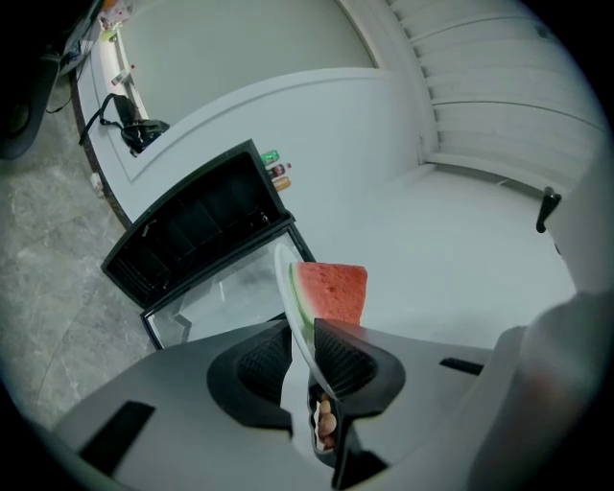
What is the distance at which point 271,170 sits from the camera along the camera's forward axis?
0.859 metres

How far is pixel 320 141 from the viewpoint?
0.910 meters

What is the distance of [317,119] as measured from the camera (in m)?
0.832

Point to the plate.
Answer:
(290, 289)

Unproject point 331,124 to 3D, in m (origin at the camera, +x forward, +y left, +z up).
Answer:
(0.872, -0.198, 0.917)

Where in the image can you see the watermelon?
[333, 292]

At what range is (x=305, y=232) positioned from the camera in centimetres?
115.1

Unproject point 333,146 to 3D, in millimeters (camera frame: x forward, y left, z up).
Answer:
(948, -216, 764)

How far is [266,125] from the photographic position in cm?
77.0

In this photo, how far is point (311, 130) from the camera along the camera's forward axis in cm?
86.2

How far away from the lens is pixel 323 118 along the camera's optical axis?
2.756ft

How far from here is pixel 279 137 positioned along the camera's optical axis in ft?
2.721
